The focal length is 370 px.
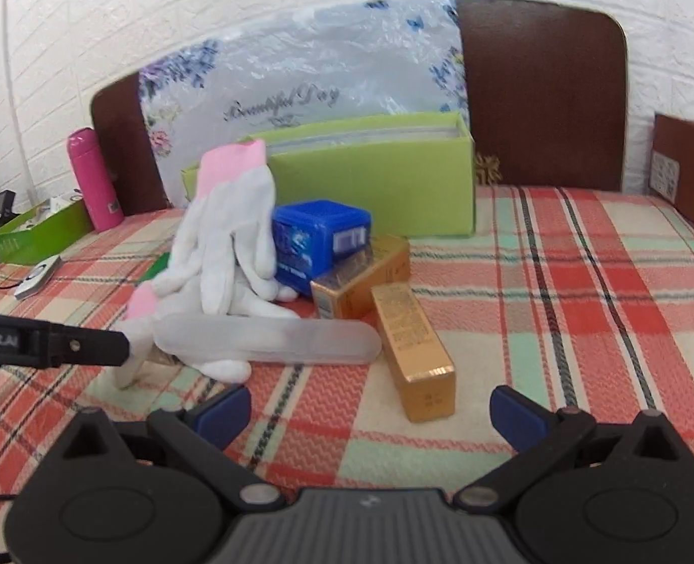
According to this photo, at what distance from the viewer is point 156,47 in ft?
1.512

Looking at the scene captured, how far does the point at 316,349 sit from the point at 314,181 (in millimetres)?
164

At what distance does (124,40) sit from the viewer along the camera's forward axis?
46.1cm

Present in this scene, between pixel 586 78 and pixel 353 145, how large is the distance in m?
0.309

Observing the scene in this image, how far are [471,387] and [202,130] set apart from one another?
506 mm

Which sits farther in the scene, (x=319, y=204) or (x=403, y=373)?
(x=319, y=204)

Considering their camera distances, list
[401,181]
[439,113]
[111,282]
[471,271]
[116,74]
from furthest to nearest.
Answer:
[116,74] → [439,113] → [111,282] → [401,181] → [471,271]

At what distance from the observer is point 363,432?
0.560 feet

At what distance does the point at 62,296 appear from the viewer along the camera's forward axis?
0.361m

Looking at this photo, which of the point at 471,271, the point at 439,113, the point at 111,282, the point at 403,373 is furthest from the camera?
the point at 439,113

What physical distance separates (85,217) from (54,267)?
18.6 centimetres

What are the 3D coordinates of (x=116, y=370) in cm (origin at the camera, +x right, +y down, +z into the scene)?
(-15.3, 5.6, 20.8)

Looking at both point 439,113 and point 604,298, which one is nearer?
point 604,298

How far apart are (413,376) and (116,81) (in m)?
0.676

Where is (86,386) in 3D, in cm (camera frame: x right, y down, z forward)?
(-19.8, 7.6, 22.3)

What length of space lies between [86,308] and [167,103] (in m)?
0.340

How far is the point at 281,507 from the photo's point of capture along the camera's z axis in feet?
0.178

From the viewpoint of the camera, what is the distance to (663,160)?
1.049 ft

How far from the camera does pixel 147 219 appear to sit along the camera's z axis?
1.782 ft

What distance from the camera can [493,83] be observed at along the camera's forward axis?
371mm

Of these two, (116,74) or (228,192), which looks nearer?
(228,192)

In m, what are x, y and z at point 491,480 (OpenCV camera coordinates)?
(0.026, 0.037, 0.058)

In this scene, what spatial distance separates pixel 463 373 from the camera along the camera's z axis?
0.194 metres
